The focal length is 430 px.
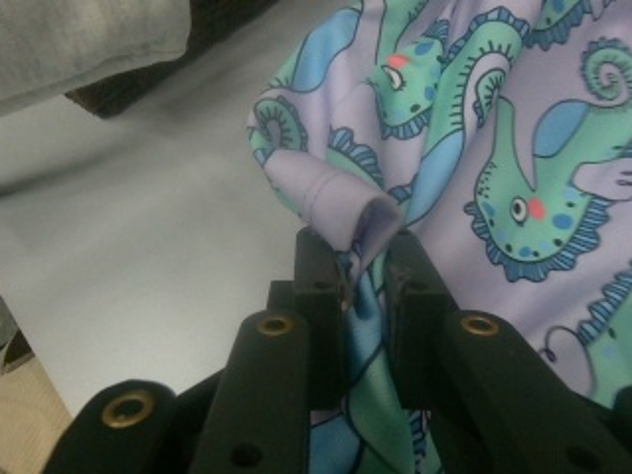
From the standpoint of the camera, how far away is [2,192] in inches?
8.27

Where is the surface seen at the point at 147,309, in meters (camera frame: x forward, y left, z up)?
(0.171, 0.068, -0.029)

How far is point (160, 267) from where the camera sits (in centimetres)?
18.0

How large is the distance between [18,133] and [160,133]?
84 mm

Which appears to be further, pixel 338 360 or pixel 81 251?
pixel 81 251

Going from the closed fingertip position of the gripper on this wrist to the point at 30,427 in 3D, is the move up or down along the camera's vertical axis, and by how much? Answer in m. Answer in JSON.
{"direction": "down", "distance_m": 0.090}

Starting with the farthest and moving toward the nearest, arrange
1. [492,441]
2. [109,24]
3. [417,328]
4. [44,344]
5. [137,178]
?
[137,178], [44,344], [109,24], [417,328], [492,441]

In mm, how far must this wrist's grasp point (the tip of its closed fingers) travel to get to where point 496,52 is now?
69

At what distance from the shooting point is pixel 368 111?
10.3 cm

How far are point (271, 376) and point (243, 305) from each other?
0.361 ft

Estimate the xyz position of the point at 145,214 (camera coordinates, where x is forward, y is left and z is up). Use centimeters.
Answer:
(19.4, 7.8, 1.0)

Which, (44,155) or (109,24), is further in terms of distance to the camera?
(44,155)

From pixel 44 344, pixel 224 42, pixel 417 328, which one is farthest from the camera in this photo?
pixel 224 42

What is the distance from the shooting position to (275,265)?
6.88 inches

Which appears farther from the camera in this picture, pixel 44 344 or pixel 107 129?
pixel 107 129

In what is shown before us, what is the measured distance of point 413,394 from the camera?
0.08 m

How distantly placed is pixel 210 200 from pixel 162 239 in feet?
0.09

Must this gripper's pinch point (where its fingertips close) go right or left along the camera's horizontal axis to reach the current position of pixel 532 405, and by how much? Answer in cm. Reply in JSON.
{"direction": "right", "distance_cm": 2.0}

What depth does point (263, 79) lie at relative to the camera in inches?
9.14

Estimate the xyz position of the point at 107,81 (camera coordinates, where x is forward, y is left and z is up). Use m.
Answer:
(0.219, 0.108, 0.080)

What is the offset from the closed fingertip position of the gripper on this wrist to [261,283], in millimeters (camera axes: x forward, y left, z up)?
(59, 29, -12)

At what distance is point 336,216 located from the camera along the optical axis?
0.09 meters

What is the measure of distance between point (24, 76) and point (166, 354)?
4.05 inches

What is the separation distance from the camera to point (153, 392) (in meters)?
0.06

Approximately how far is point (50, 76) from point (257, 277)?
0.10m

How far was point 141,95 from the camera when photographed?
0.23 meters
